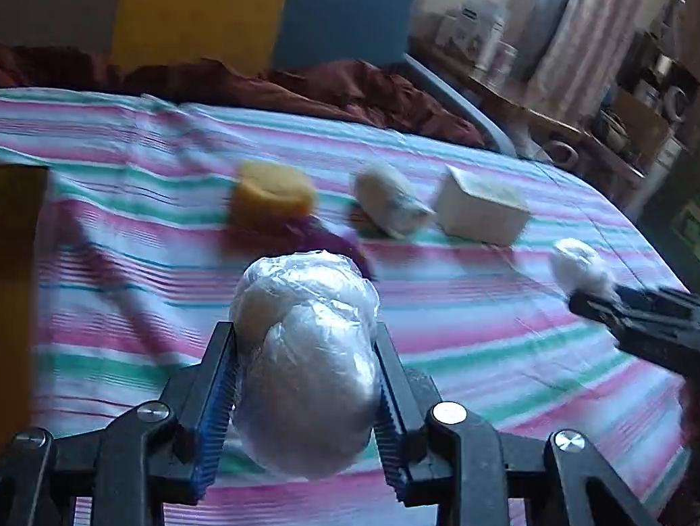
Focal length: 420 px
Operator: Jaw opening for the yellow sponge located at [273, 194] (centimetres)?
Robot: Around 5.8 centimetres across.
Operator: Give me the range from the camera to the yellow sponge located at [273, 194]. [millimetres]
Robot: That's 285 millimetres.
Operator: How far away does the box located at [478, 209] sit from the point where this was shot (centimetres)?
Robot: Estimated at 37.6 centimetres.
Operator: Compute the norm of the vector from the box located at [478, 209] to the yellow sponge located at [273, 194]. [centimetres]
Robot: My estimate is 21.3 centimetres.
